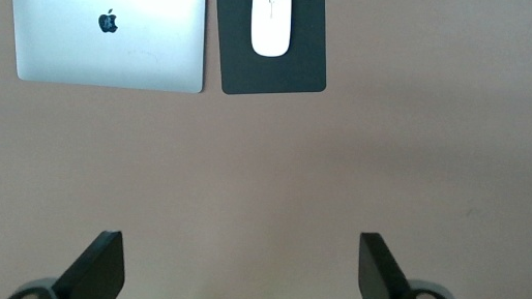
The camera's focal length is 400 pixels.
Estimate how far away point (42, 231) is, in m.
0.709
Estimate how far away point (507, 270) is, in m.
0.675
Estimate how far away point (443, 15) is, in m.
0.600
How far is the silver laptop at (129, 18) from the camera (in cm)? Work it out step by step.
Physical size ~ 31.0 cm
Edge pixels: (13, 12), (204, 22)
Apparent size = sqrt((204 - 13)**2 + (22 - 12)**2) = 191 px
Distance = focal length * physical size / apparent size = 400 * 31.0 / 191 = 64.9 cm
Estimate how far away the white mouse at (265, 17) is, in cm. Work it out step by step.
Physical size ~ 5.7 cm
Edge pixels: (252, 17), (290, 17)
Apparent size = 290 - 252 = 38 px
Distance = focal length * physical size / apparent size = 400 * 5.7 / 38 = 60.0 cm
